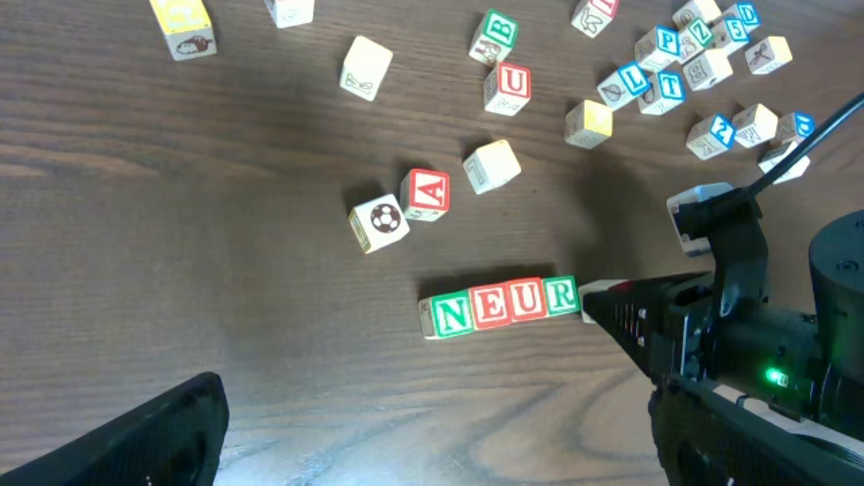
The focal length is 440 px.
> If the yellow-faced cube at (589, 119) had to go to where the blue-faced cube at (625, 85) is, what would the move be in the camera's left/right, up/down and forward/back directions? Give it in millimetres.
right: 44 mm, up: 40 mm, forward: 27 mm
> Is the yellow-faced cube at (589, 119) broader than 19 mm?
yes
